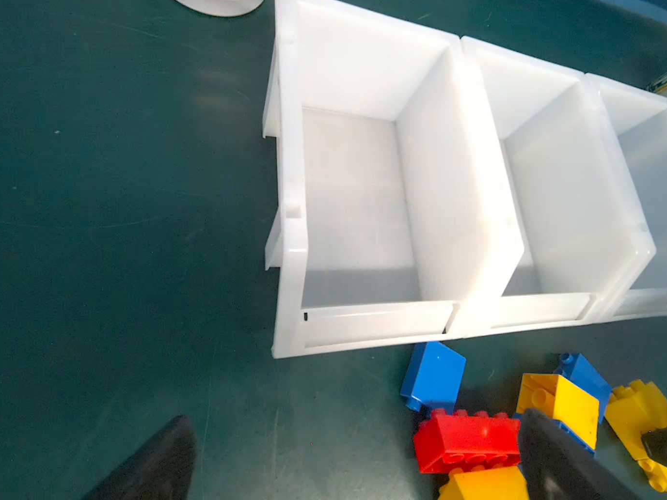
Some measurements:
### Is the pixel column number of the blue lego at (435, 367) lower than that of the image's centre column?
No.

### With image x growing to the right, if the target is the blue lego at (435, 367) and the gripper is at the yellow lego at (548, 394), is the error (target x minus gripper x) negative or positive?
Negative.

